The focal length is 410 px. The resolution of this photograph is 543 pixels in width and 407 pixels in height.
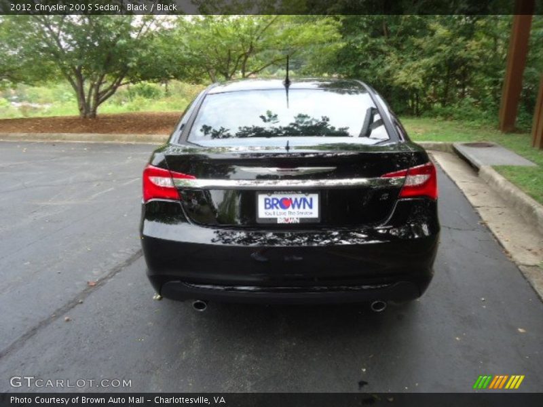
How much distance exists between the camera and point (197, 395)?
2.13 meters

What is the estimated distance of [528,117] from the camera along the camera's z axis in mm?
11727

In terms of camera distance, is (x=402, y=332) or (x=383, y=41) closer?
(x=402, y=332)

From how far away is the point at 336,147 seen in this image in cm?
226

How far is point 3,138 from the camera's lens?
38.3 ft

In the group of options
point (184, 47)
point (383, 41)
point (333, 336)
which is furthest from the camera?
point (383, 41)

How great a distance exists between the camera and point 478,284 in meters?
3.19

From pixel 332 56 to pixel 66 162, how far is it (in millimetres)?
11816

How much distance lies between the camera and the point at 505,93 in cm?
1054

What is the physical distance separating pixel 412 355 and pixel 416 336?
0.19 metres

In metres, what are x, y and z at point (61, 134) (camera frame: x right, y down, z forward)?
(-5.86, -1.92, 11.47)

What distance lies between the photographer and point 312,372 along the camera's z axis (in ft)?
7.43

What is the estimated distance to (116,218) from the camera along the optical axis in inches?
190

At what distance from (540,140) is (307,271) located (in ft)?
26.0

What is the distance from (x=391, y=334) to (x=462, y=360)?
0.42m

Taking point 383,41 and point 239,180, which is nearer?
point 239,180

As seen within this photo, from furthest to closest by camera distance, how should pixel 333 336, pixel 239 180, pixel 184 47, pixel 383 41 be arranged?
pixel 383 41, pixel 184 47, pixel 333 336, pixel 239 180

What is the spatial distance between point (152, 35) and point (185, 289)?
11.6 m

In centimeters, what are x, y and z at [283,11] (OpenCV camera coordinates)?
(37, -606, 1296)

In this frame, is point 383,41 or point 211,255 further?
point 383,41

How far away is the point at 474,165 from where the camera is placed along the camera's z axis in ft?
23.2

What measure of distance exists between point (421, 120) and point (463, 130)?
3106 mm

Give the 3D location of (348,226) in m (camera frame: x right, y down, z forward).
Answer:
(0.41, 0.13, 2.21)
